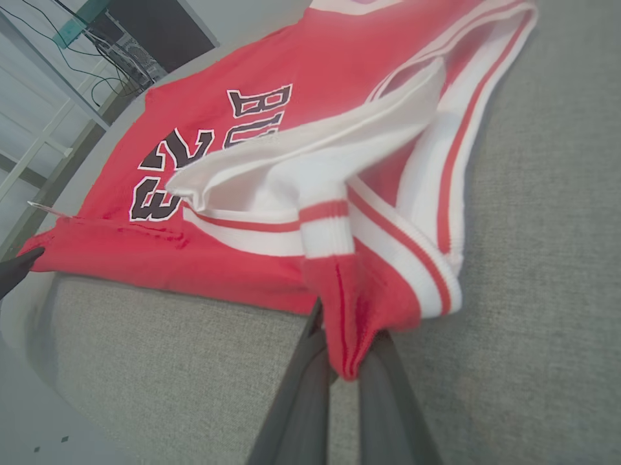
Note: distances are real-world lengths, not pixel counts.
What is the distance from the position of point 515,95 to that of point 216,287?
0.176 m

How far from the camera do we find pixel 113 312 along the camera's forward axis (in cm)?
25.2

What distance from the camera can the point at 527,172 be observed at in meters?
0.120

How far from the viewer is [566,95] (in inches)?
5.01

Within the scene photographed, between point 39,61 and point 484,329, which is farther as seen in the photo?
point 39,61

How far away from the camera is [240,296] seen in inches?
6.43

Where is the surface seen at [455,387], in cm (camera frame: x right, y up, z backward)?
(4.9, -5.2, -10.3)

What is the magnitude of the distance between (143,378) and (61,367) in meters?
0.136

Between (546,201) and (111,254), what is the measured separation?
27.5 centimetres

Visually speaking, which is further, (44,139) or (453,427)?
(44,139)

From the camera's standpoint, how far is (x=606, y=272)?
0.092 metres

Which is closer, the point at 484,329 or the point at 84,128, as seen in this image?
the point at 484,329

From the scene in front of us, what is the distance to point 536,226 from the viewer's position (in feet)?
0.359

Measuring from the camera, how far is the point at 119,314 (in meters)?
0.246

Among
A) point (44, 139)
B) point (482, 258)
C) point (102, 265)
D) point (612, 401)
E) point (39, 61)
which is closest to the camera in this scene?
point (612, 401)

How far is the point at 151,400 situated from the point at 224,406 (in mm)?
67

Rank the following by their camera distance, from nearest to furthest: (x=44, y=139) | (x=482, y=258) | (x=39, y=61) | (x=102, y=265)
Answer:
(x=482, y=258) < (x=102, y=265) < (x=39, y=61) < (x=44, y=139)

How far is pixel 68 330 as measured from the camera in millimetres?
293

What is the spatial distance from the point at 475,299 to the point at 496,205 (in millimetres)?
40

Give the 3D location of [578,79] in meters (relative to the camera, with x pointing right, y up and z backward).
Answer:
(0.119, 0.068, -0.128)

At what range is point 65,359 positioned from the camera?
283 millimetres

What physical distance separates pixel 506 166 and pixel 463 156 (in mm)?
20

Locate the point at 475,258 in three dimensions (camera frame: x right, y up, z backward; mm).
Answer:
(63, -10, -116)
